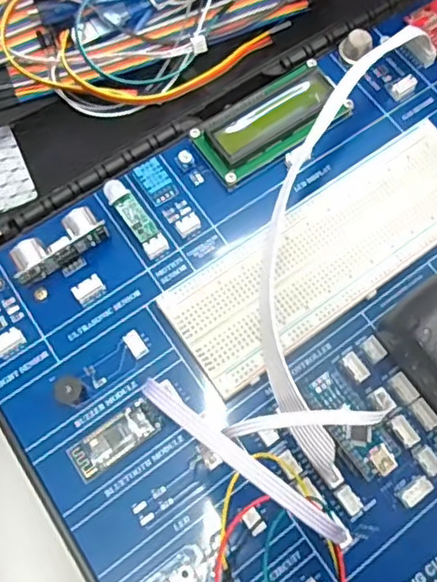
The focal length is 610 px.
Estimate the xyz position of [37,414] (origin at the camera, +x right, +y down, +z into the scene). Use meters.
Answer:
(-0.078, 0.053, 0.273)

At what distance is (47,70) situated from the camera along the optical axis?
34.4cm

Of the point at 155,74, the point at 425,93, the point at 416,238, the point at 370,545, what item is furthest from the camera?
the point at 155,74

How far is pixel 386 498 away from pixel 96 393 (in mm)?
131

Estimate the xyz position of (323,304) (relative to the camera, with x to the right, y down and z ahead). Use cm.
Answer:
(4.7, 0.6, 27.4)

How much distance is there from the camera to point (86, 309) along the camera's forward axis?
0.938ft

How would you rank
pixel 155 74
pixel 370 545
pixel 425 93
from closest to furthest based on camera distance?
pixel 370 545
pixel 425 93
pixel 155 74

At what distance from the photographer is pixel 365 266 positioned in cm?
27.8

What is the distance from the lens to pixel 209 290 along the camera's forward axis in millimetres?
277

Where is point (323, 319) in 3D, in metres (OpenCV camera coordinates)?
(0.047, 0.013, 0.274)

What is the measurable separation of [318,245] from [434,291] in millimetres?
58

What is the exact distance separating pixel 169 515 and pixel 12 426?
0.077m

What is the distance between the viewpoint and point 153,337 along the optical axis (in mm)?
282

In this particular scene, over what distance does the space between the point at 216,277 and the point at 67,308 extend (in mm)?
70

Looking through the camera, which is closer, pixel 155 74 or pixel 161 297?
pixel 161 297

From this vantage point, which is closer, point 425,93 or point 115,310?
point 115,310

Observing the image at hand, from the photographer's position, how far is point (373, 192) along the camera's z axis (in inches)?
11.39

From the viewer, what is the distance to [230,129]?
0.307 metres

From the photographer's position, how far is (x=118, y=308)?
28.7 centimetres

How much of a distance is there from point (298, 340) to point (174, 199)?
3.65 inches

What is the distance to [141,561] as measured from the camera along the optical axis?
25.6 centimetres

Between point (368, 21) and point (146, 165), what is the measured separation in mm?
152

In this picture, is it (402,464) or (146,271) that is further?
(146,271)
